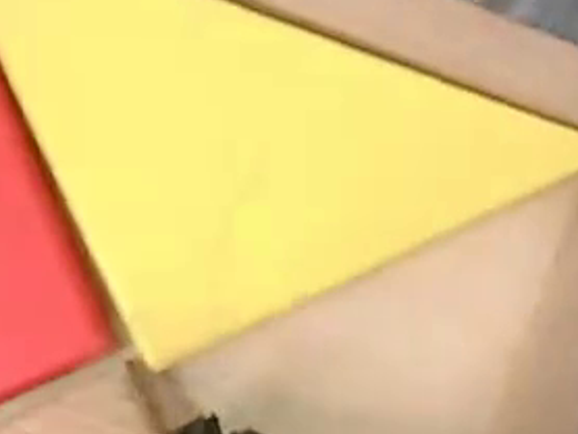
Estimate, in the real 3D scene, the distance from the surface at [300, 136] to the surface at [435, 117]. Answer: 1.8 cm
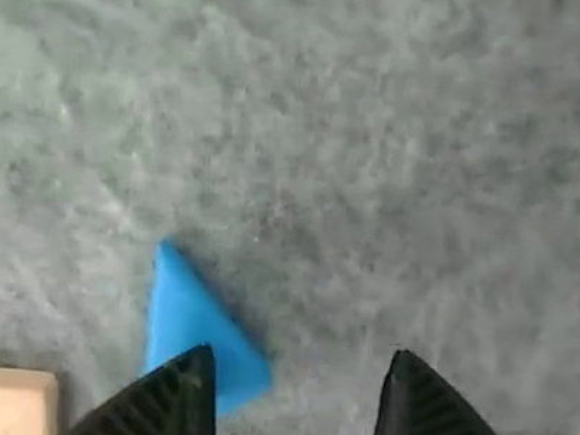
Estimate, in the real 3D scene, the distance from the surface at [120, 401] to the surface at [538, 415]. Answer: 8.3 cm
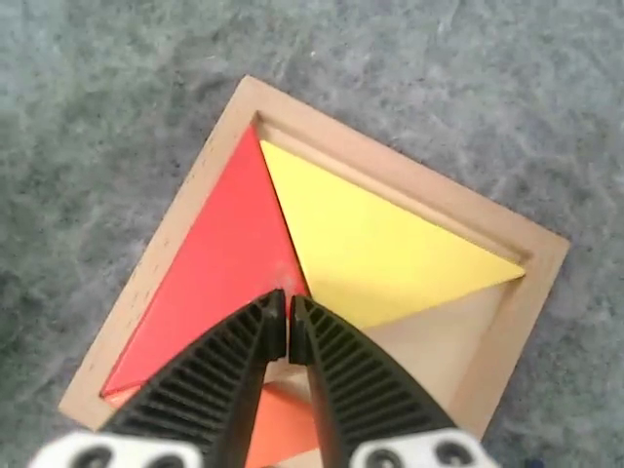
Estimate, in the real 3D scene, the distance from the surface at [312, 145] to the surface at [604, 247]. Answer: 10.7 cm
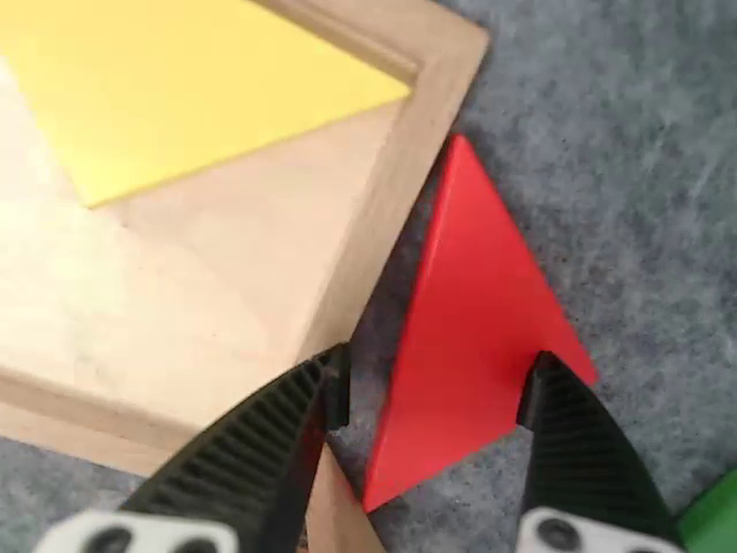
Estimate, in the real 3D scene, the distance from the surface at [572, 341] to the surface at [205, 454]. Answer: 8.3 cm
